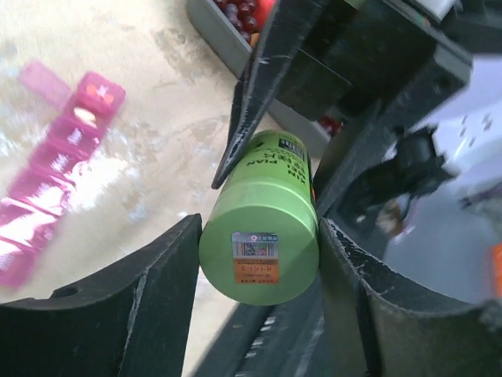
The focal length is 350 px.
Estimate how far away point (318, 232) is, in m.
0.14
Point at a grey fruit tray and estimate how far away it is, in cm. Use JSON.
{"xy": [206, 18], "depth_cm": 44.4}
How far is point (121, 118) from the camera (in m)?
0.36
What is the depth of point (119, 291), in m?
0.07
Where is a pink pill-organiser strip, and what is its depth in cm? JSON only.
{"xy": [24, 220], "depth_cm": 25.4}
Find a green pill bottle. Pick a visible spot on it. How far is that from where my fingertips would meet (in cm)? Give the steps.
Where the fingertips would meet: pixel (259, 224), depth ≈ 14.8 cm
Green pill bottle: pixel (259, 253), depth ≈ 13.2 cm
Forward = object depth − fingertip depth = 13.2 − 14.8 = -1.6 cm
Right of the fingertips ≈ 0.1 cm
Down from the fingertips ≈ 0.9 cm
Distance = √(forward² + right² + down²) = √((-1.6)² + 0.1² + 0.9²) = 1.8 cm
